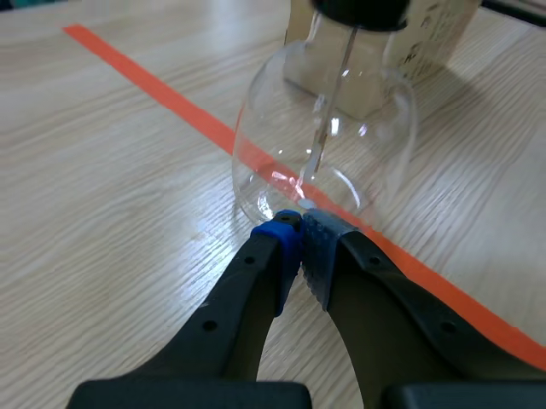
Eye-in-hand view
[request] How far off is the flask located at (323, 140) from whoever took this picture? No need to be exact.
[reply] 15cm
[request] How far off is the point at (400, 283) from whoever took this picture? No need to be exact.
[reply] 8cm
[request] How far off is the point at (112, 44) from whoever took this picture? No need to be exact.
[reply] 32cm
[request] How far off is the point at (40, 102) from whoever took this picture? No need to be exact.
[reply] 26cm
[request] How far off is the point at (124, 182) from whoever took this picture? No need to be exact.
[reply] 21cm
